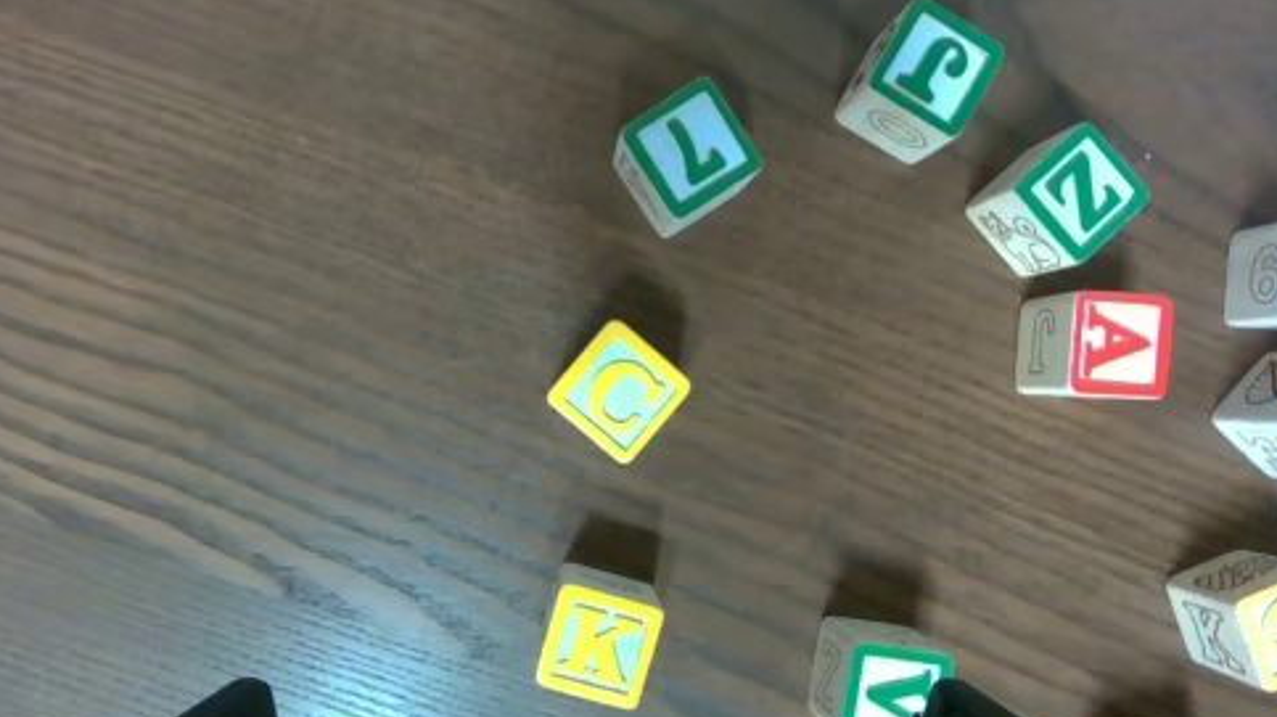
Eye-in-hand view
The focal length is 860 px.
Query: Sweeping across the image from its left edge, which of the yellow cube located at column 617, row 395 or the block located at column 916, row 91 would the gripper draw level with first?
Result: the yellow cube
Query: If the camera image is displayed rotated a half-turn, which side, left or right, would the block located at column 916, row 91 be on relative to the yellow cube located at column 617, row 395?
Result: left
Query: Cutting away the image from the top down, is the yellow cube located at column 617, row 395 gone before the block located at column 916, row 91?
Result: no
